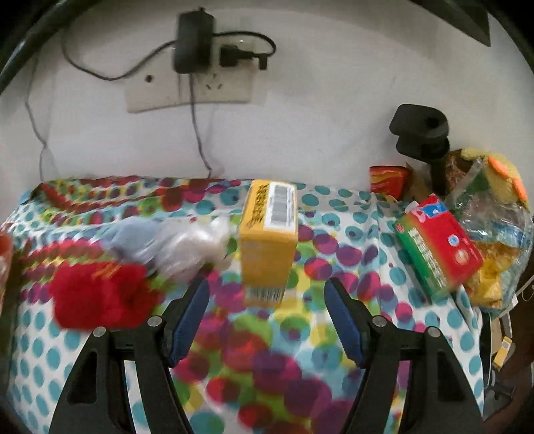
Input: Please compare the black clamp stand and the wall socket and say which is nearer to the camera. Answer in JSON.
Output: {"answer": "black clamp stand"}
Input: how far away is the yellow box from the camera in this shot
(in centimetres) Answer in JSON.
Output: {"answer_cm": 10.2}
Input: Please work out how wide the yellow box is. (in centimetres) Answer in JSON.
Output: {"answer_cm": 3.0}
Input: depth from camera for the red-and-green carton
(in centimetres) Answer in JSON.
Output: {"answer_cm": 16.1}
